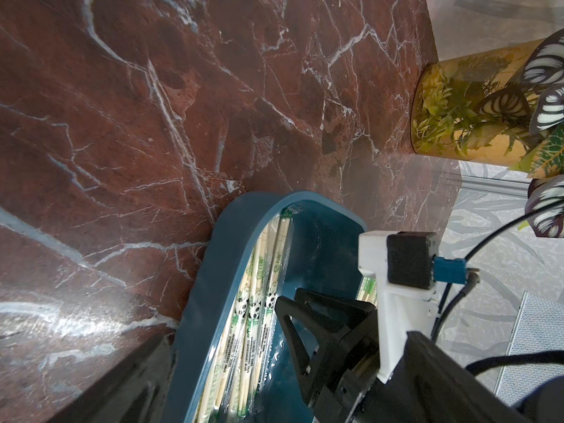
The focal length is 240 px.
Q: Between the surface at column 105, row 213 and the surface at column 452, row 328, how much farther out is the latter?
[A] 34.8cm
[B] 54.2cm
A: [B] 54.2cm
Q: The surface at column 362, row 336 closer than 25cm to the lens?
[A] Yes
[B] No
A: [A] Yes
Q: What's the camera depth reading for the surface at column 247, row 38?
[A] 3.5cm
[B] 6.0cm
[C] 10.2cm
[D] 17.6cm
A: [D] 17.6cm
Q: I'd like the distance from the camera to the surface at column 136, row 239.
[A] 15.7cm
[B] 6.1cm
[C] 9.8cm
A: [A] 15.7cm
